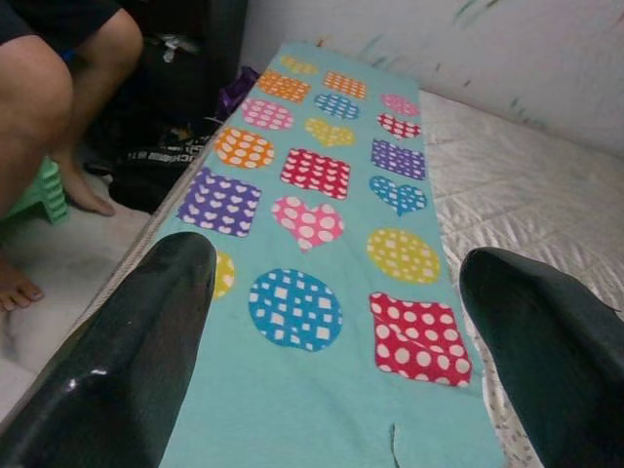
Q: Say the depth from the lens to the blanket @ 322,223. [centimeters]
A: 69.0cm
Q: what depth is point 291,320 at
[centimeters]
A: 52.4cm
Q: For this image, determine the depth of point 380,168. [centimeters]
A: 89.3cm
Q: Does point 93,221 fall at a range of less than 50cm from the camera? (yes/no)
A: no
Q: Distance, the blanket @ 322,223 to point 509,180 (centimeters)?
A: 62.4cm
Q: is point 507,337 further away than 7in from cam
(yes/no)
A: no
